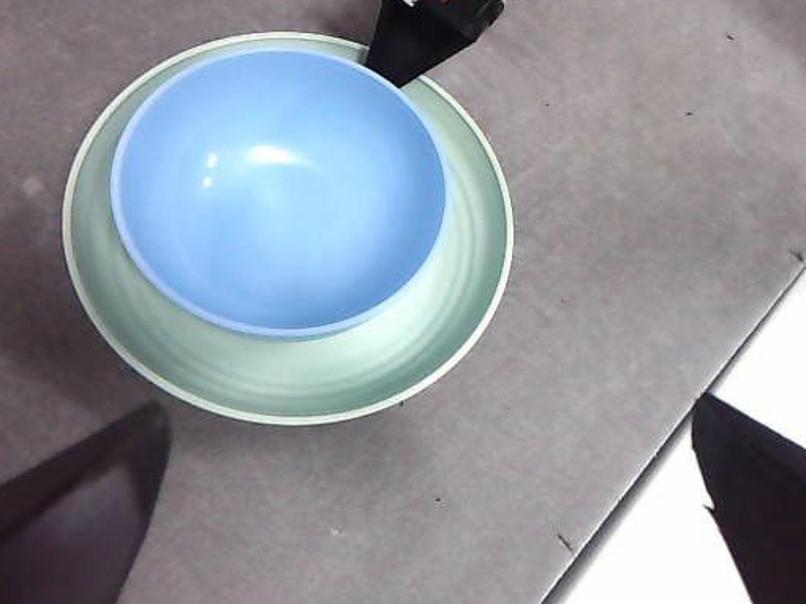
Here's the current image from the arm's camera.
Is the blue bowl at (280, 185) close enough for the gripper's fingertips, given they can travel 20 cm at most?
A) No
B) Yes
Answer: A)
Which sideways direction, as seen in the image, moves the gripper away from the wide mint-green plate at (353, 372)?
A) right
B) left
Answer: A)
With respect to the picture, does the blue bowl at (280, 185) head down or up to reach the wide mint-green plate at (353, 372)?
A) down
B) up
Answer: A)
